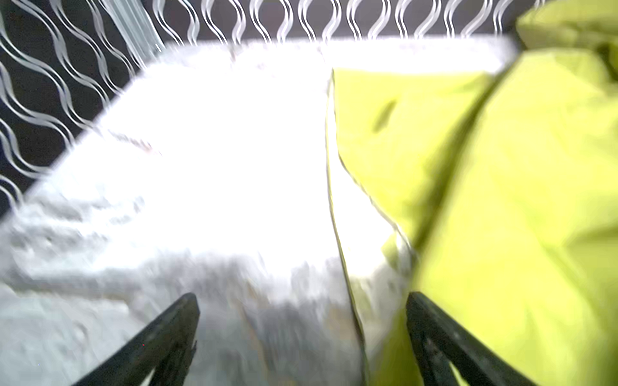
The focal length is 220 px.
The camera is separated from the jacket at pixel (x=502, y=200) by thirteen centimetres.
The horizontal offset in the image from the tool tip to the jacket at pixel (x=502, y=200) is twelve centimetres right.
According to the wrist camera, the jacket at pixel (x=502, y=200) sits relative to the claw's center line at two centimetres up.
